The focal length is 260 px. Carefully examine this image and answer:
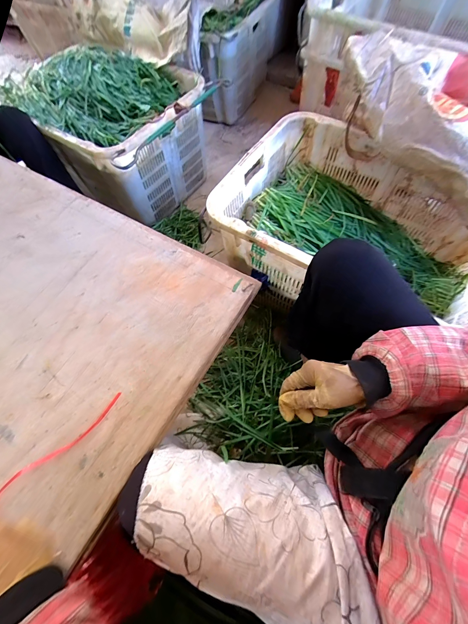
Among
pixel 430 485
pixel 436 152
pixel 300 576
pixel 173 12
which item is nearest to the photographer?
pixel 430 485

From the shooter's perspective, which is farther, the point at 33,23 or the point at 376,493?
the point at 33,23

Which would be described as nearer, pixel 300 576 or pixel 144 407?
pixel 300 576

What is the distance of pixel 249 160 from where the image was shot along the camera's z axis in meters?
0.676

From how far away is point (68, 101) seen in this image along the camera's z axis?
0.858 metres

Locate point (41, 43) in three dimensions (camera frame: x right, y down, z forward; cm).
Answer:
(-103.7, -143.6, 139.9)

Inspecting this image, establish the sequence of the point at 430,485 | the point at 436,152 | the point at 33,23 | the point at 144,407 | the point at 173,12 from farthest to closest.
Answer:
the point at 33,23 > the point at 173,12 > the point at 436,152 > the point at 144,407 > the point at 430,485

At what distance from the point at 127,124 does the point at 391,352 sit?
38.37 inches

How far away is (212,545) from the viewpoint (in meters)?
0.289

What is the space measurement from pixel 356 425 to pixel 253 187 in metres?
0.642

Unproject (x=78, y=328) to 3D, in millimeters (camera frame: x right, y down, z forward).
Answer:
(-273, 30, 454)

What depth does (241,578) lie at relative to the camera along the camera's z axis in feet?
0.935

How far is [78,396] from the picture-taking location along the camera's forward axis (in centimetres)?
40.7

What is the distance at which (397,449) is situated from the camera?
1.086 feet

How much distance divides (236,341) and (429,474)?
2.038 ft

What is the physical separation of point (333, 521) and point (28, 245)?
0.711 metres

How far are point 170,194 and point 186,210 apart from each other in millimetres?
96

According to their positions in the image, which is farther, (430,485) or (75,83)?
(75,83)

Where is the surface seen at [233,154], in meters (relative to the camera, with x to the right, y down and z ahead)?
(-0.003, -0.709, 1.187)

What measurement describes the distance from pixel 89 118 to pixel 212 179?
49.7 centimetres

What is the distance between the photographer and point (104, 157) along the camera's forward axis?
0.726 meters

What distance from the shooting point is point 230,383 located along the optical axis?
2.475ft

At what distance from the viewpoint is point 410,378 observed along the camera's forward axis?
1.037 ft
